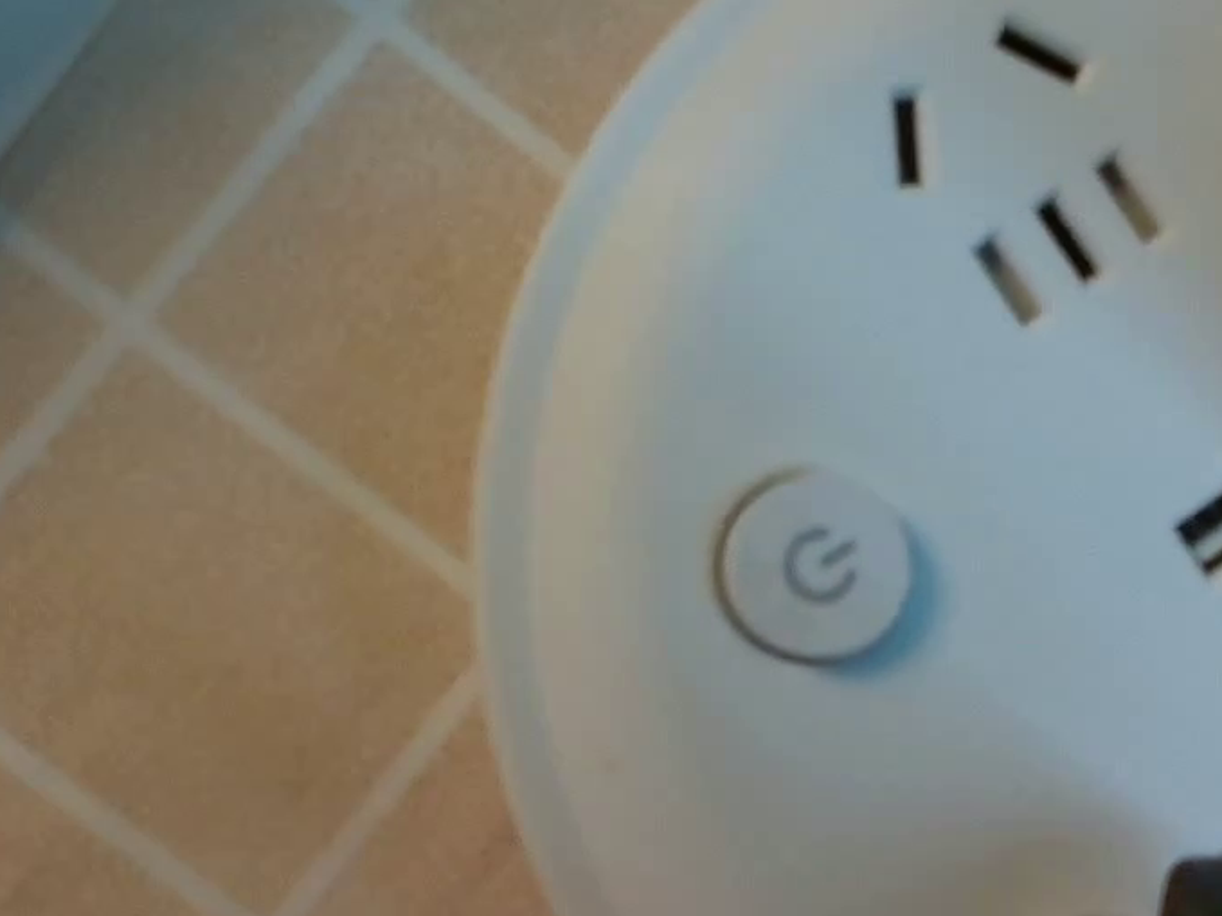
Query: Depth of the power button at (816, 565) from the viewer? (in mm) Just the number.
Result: 128
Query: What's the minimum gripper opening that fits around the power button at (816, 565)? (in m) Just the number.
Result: 0.015
